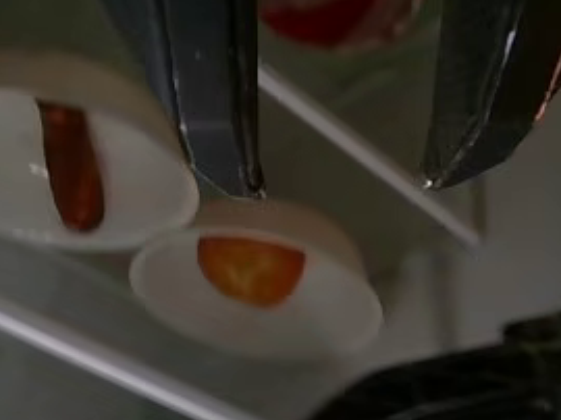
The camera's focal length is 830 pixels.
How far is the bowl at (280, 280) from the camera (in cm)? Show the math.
Physical span ≈ 16.3 cm
Opposite edges: (131, 280), (366, 280)
Span in the image = 366 − 131 = 235 px
Depth = focal length × physical span / span in the image = 830 × 16.3 / 235 = 57.6 cm
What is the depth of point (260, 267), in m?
0.518
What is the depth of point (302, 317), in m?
0.571
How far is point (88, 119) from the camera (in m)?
0.467
